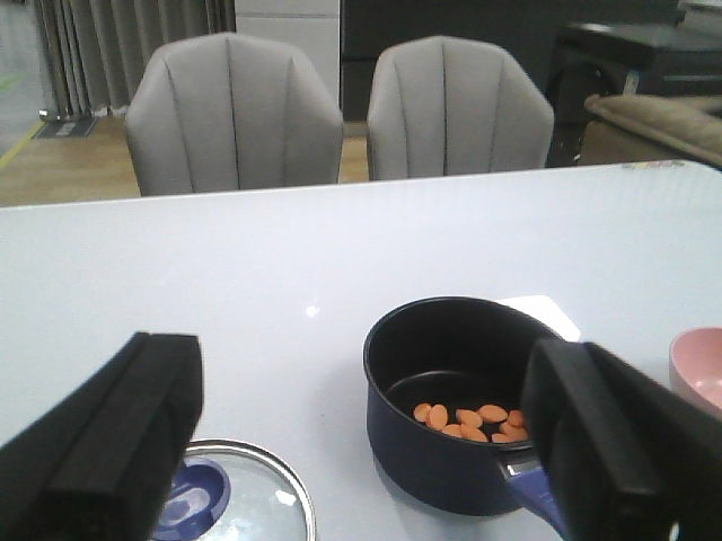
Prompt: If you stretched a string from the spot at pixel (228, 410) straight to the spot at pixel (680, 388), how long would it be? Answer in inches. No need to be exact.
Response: 15 inches.

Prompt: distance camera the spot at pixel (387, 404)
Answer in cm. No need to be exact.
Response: 40 centimetres.

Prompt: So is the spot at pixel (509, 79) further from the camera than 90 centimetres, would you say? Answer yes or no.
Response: Yes.

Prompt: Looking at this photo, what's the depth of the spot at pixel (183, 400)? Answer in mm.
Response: 91 millimetres.

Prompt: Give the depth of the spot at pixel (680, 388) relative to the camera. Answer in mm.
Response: 464 millimetres.

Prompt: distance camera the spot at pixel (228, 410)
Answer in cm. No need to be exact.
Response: 49 centimetres.

